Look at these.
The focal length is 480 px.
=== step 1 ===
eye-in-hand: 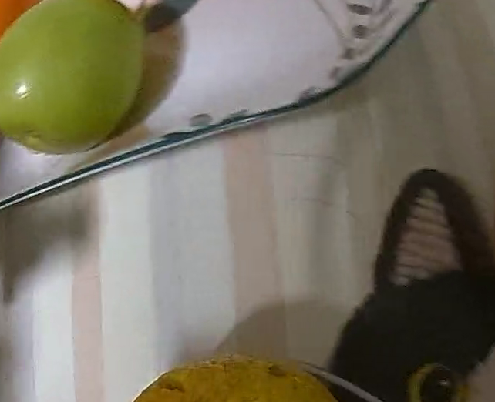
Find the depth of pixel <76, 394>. about 0.154 metres
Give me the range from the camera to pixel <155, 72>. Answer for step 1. about 0.175 metres
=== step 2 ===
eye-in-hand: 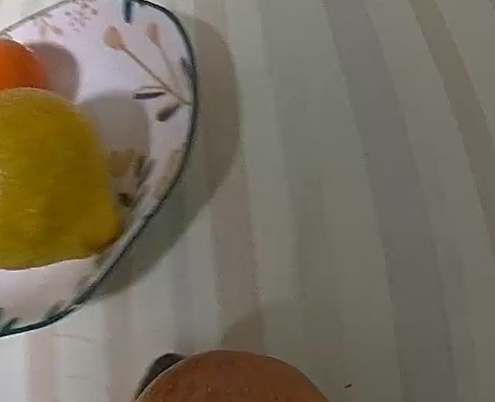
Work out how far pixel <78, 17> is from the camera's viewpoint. about 0.208 metres
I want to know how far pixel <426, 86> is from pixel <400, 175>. about 0.044 metres
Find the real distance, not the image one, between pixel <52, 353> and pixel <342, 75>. about 0.160 metres
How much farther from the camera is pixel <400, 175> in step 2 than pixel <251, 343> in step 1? 0.027 metres
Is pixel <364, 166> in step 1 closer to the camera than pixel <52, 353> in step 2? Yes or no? yes
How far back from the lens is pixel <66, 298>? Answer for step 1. about 0.168 metres
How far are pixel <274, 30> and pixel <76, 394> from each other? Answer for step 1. about 0.149 metres
